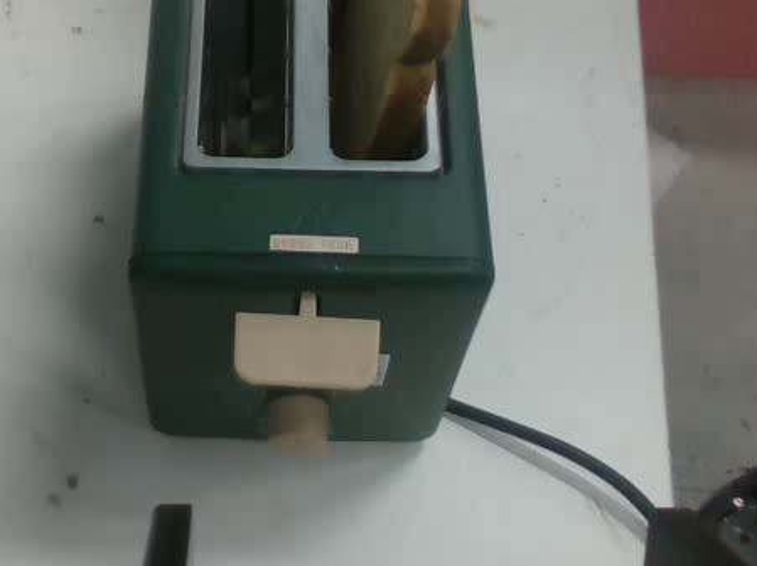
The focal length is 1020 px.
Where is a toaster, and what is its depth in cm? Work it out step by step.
Pixel: (309, 319)
Edge pixels: (139, 197), (486, 197)
Span in the image = 486 - 139 = 347 px
Real span ≈ 12.3 cm
Distance from the camera = focal length * real span / span in the image = 1020 * 12.3 / 347 = 36.2 cm
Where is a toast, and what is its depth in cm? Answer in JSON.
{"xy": [402, 32], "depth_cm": 36.4}
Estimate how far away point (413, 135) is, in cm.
38.4
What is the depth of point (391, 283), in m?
0.351
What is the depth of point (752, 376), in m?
1.132
